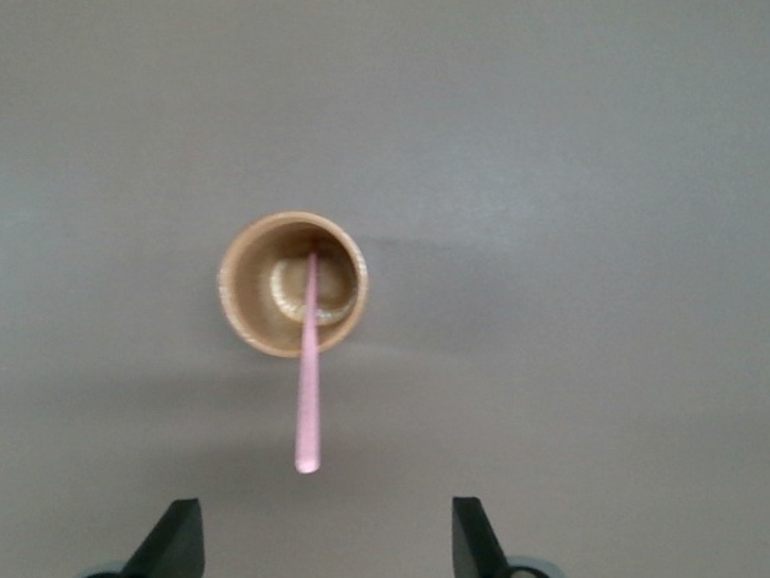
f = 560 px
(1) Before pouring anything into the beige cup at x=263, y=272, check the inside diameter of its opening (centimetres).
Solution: 7.3
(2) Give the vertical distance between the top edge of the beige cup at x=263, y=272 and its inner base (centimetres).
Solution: 11.9
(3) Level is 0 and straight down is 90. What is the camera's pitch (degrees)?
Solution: 89
